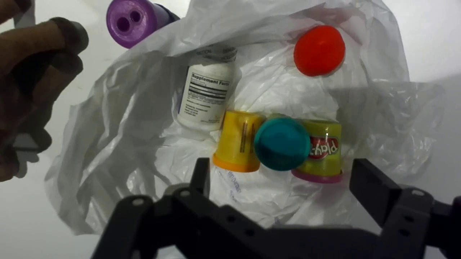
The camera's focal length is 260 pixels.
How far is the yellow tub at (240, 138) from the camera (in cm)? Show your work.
Physical size ≈ 5.9 cm
Opposite edges: (235, 171), (241, 111)
Size in the image = √((241 − 235)² + (171 − 111)²) = 60 px
Depth = focal length × physical size ÷ size in the image = 260 × 5.9 ÷ 60 = 25.6 cm
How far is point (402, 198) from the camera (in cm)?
11.1
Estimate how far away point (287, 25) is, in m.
0.236
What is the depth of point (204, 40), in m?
0.187
